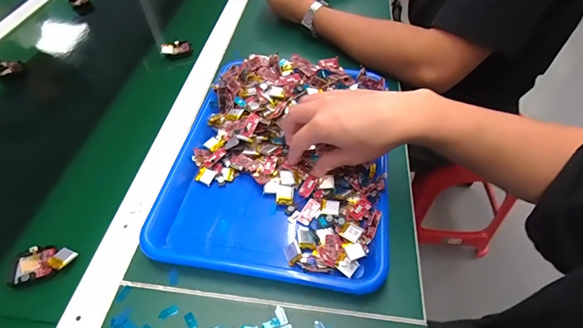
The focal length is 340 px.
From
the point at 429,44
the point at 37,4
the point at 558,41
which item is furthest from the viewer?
the point at 37,4

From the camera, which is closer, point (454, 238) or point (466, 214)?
point (454, 238)

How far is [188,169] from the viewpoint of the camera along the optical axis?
1.351ft

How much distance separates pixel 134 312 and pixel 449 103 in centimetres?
36.5

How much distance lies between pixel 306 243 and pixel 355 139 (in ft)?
0.390

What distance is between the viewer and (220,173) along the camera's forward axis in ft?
1.352

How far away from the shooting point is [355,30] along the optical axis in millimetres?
544

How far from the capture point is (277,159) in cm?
41.4

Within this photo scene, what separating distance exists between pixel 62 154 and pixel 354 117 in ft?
1.980

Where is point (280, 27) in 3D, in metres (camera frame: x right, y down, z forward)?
(-0.020, -0.248, 0.615)

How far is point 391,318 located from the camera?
12.53 inches

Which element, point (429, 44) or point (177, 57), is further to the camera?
point (177, 57)

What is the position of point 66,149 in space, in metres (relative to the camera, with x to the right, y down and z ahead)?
(-0.440, -0.028, 0.666)

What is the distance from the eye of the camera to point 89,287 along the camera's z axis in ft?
1.100

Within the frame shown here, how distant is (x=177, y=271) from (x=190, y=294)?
0.030 m

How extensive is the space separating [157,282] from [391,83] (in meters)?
0.440

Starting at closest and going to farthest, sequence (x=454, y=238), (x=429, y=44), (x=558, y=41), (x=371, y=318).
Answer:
(x=371, y=318)
(x=429, y=44)
(x=558, y=41)
(x=454, y=238)

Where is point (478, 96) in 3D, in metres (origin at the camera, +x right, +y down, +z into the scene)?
(0.410, -0.148, 0.747)

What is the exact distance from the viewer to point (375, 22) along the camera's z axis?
20.93 inches

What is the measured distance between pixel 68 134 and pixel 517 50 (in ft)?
2.817

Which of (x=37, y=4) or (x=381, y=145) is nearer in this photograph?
(x=381, y=145)

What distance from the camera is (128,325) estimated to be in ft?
1.032

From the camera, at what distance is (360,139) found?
0.333 meters
